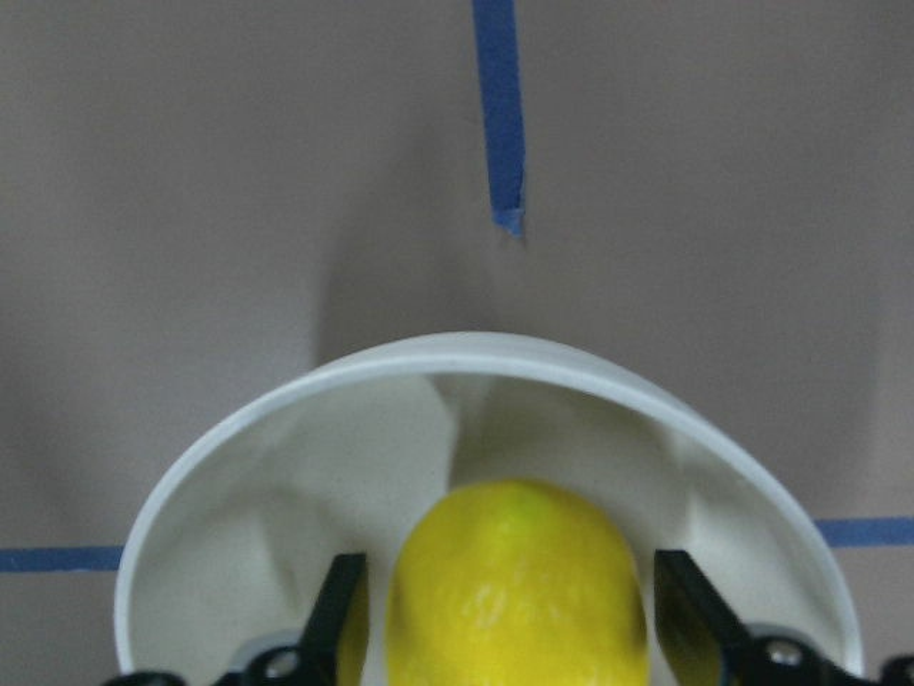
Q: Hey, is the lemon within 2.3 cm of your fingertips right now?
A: Yes.
